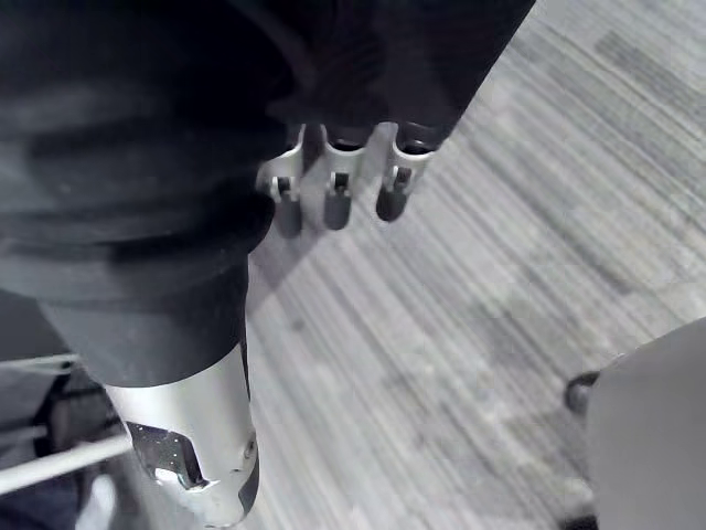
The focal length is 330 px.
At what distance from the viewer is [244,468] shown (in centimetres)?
9.0

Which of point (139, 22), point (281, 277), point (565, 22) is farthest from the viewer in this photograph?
point (281, 277)

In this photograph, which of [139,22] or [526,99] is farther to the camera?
[526,99]

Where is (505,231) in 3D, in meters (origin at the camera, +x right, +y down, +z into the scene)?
(0.269, -0.077, 0.551)

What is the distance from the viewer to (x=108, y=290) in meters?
0.064

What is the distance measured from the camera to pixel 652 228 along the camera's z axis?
44.8 cm

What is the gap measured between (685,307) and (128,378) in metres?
0.604

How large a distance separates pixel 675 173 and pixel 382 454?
0.650m

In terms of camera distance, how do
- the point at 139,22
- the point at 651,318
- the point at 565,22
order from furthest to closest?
the point at 565,22, the point at 651,318, the point at 139,22

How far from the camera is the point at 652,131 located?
1.482ft

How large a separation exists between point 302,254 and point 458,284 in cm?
37.4

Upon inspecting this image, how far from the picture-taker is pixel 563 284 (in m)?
0.504

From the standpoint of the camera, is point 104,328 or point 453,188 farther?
point 453,188

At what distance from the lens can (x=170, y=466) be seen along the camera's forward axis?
3.08 inches

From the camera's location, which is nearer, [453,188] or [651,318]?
[651,318]

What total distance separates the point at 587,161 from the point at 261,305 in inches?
28.97

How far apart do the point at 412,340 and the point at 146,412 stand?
0.595 m

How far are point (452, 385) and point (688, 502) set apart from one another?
42.6cm

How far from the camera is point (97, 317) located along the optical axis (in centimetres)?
6.5

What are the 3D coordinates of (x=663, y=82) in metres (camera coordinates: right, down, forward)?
(0.441, -0.270, 0.445)

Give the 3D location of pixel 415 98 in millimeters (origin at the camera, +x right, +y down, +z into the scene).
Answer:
(13, -32, 60)

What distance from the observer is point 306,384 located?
30.52 inches

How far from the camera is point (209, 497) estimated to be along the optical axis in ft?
0.288
